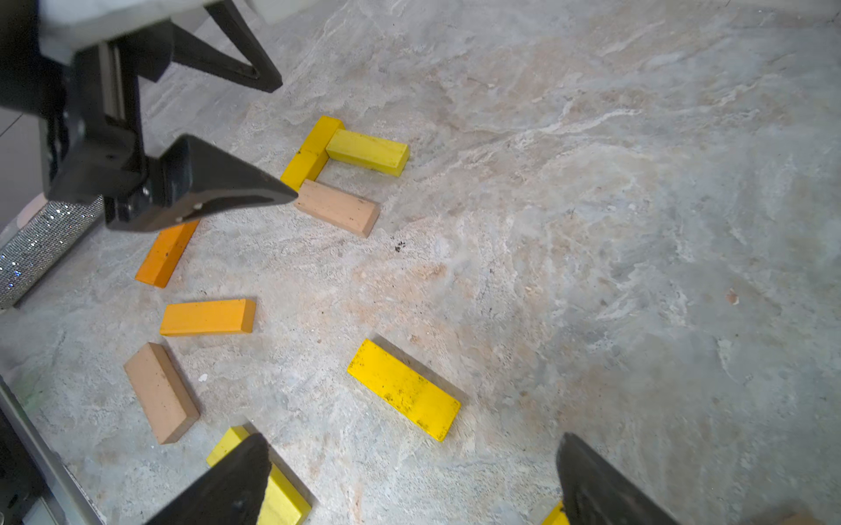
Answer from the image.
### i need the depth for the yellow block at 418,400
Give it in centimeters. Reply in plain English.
The depth is 22.6 centimetres.

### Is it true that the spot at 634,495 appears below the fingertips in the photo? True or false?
True.

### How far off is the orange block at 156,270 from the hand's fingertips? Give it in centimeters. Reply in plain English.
My estimate: 36.1 centimetres.

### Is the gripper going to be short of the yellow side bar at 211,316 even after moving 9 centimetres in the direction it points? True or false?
true

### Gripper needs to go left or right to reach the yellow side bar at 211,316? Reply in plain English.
Easy: left.

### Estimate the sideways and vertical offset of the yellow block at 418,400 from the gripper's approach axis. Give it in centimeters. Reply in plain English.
The gripper should go 0.7 centimetres right and 9.1 centimetres down.

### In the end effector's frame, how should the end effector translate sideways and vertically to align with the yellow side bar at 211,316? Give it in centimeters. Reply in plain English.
Move 19.3 centimetres left and 7.2 centimetres down.

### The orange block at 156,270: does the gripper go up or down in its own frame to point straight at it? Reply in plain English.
For pointing at the orange block at 156,270, the required vertical shift in the end effector's frame is down.

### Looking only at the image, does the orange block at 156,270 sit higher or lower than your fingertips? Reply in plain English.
In the image, the orange block at 156,270 appears higher than the fingertips.

